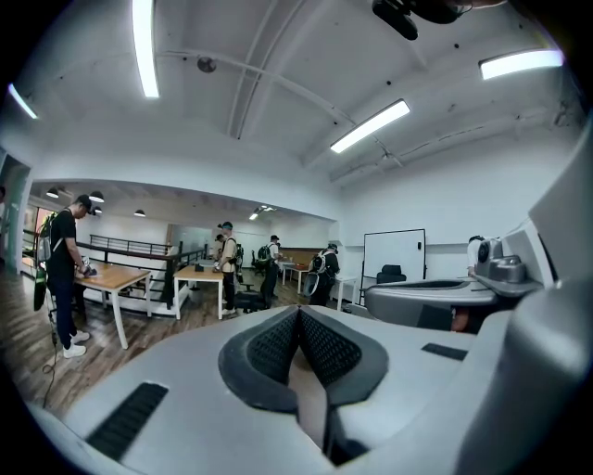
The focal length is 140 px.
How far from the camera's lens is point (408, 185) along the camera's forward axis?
214.5 cm

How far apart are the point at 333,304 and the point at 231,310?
225.2 cm

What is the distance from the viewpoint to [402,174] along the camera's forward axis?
7.326 feet

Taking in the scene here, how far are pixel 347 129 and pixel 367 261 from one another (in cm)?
247.4

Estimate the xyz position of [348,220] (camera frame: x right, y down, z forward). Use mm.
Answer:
(1287, -401, 3340)

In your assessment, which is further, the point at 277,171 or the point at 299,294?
the point at 299,294

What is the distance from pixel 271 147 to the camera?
2.69 m

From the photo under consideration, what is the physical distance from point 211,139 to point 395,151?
11.358ft

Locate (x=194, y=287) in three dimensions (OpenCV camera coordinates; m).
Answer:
(-2.558, 1.261, 2.887)

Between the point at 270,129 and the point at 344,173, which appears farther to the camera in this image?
the point at 344,173

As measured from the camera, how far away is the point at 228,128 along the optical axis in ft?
6.63

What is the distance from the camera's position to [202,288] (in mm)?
3172

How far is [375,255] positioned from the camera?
2.51 m

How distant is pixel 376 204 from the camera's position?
272.2 centimetres

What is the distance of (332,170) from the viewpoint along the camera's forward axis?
3.23m

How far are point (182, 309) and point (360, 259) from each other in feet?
12.37

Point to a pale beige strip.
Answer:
(312,394)

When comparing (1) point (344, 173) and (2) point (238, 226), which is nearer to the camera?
(1) point (344, 173)
